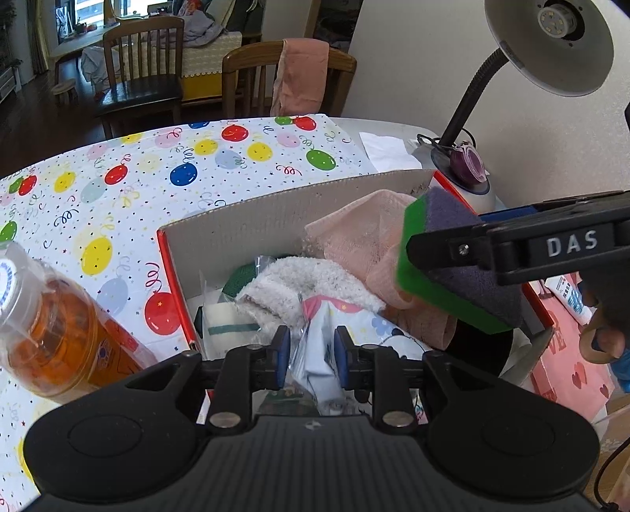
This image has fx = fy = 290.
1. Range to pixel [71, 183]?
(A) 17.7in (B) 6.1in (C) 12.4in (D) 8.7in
C
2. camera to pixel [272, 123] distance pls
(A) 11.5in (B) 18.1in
B
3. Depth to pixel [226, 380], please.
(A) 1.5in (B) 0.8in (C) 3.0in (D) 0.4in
C
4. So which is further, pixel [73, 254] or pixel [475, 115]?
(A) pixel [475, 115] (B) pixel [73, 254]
A
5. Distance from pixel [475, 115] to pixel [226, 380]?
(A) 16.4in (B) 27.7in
B
